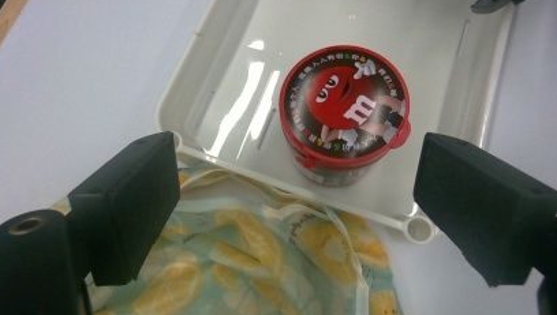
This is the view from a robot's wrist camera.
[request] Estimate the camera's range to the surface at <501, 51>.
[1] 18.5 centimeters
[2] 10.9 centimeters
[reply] 1
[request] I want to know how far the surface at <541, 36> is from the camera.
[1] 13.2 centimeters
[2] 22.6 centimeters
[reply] 2
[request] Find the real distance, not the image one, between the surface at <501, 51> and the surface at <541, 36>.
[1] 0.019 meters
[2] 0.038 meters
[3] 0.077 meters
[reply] 3
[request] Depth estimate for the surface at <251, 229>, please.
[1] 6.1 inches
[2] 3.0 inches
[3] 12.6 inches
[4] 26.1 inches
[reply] 1
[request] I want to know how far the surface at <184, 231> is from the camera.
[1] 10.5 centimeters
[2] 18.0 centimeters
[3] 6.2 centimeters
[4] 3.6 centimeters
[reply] 2
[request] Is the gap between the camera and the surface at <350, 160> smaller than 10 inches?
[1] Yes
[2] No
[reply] 1
